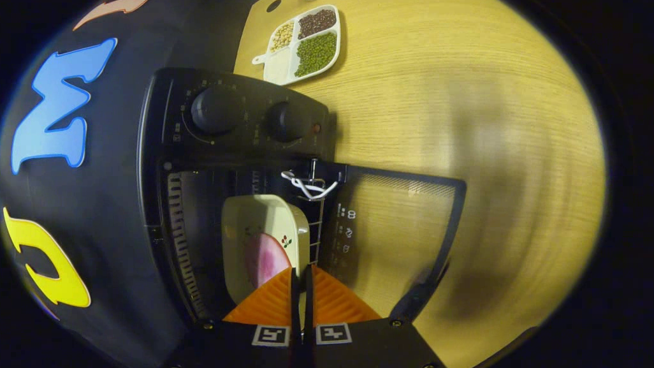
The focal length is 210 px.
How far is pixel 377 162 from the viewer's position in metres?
0.200

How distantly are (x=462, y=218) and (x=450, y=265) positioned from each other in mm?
53

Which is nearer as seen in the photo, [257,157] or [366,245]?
[257,157]

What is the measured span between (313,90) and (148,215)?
237 mm

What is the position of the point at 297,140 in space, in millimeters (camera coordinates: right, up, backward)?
(-24, 43, -172)

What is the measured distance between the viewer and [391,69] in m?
0.173

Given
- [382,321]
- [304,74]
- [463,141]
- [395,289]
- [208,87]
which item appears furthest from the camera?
[304,74]

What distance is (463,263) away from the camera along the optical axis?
14.7cm

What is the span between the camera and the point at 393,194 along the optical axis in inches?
7.51

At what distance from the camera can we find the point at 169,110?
0.085 m

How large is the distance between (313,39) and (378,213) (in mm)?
260

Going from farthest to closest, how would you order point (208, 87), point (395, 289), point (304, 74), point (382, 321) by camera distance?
point (304, 74) → point (395, 289) → point (208, 87) → point (382, 321)

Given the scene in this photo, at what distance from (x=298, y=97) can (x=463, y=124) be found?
14.9cm

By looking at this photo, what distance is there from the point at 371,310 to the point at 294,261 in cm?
7.4

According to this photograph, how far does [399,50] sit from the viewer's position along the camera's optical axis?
16.0 cm

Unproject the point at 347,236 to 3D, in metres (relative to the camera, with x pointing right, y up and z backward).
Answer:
(0.024, -0.067, -0.224)

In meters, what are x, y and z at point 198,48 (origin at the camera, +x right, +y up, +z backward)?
(-0.280, 0.366, -0.300)

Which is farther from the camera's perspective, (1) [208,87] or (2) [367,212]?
(2) [367,212]

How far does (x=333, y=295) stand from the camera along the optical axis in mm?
99

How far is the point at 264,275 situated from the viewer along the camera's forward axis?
162mm

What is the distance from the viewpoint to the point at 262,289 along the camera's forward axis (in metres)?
0.102

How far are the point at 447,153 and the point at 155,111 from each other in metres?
0.216

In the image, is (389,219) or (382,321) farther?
(389,219)
